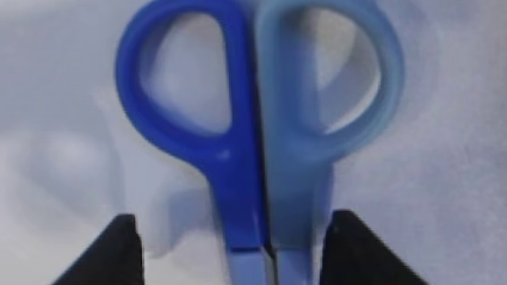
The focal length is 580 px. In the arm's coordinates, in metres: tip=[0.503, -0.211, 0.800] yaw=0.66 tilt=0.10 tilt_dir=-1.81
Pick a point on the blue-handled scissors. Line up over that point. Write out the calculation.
Blue-handled scissors: pixel (258, 124)
Where the gripper would land: (229, 228)
Gap right in the picture ≈ 0.006 m
Gap up in the picture ≈ 0.024 m
Picture right, in the arm's axes = (cos(yaw), sin(yaw)) = (cos(0.66), sin(0.66)) = (0.790, 0.613)
Picture up, in the arm's axes = (-sin(yaw), cos(yaw)) = (-0.613, 0.790)
Move = gap right * picture right + gap up * picture up = 0.006 * (0.790, 0.613) + 0.024 * (-0.613, 0.790) = (-0.010, 0.023) m
Target = tip + move = (0.503, -0.211) + (-0.010, 0.023) = (0.493, -0.188) m
Length of the move = sqrt((-0.010)^2 + 0.023^2) = 0.025 m
Already lined up (within 0.02 m)? 0.025 >= 0.02, so no
